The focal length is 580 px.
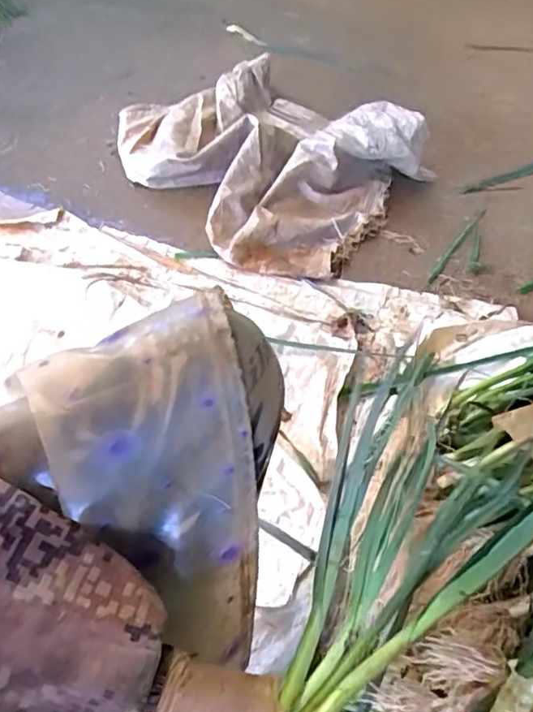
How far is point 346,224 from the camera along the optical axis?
3.316 ft

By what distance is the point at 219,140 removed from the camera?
3.405ft

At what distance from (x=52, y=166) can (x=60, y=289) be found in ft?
1.254

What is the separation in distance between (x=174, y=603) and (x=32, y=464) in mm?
129

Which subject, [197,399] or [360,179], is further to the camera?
[360,179]

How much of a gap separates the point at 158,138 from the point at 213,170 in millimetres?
164

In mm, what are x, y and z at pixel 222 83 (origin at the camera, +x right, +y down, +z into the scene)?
(-90, -558, 1182)

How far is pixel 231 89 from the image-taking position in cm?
116.5

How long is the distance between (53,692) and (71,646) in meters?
0.021

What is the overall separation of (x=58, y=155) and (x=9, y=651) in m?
1.128

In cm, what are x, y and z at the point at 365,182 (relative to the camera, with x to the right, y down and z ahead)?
(18.0, -31.5, 105.2)

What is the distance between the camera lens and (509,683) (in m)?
0.436

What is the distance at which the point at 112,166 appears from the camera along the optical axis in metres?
1.150

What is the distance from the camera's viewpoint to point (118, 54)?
4.669 feet

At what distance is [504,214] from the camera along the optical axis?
105.2 cm

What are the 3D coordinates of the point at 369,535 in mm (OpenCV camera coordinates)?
(79, 138, 452)

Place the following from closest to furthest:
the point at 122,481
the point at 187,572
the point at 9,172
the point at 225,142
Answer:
1. the point at 122,481
2. the point at 187,572
3. the point at 225,142
4. the point at 9,172

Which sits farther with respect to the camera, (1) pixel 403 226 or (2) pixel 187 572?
(1) pixel 403 226

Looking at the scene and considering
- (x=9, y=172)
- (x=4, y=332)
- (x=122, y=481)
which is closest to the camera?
(x=122, y=481)

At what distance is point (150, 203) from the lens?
3.632 ft

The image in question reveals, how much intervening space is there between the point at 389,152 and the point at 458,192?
0.176m

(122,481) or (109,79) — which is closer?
(122,481)

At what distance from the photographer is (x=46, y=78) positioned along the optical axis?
1.432 metres
